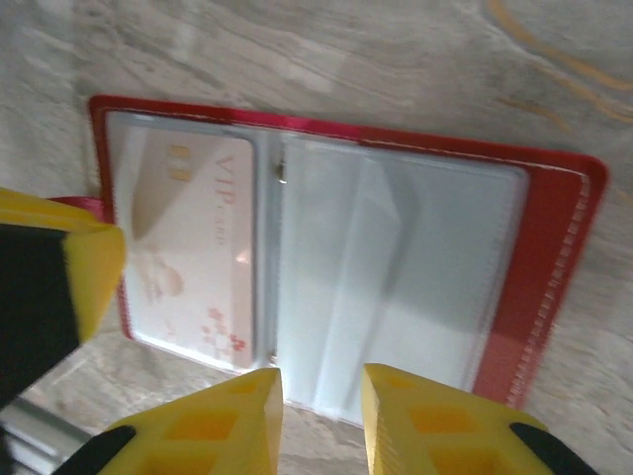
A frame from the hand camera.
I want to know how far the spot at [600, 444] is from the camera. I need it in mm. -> 113 millimeters
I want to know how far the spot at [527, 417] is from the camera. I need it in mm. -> 66 millimeters
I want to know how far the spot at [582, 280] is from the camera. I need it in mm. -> 100 millimeters
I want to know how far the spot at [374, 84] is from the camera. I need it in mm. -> 103 millimeters
